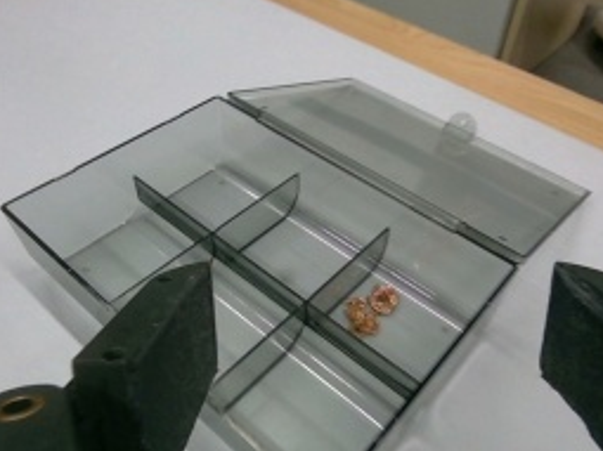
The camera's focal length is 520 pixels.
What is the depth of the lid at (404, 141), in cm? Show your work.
Physical span: about 18.1 cm
Opposite edges: (303, 85), (555, 226)
Apparent span = sqrt((555 - 303)^2 + (226 - 85)^2) = 289 px
Distance from the camera = focal length * physical span / apparent span = 520 * 18.1 / 289 = 32.6 cm
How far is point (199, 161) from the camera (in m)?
0.288
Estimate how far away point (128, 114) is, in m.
0.334
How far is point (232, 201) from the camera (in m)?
0.284
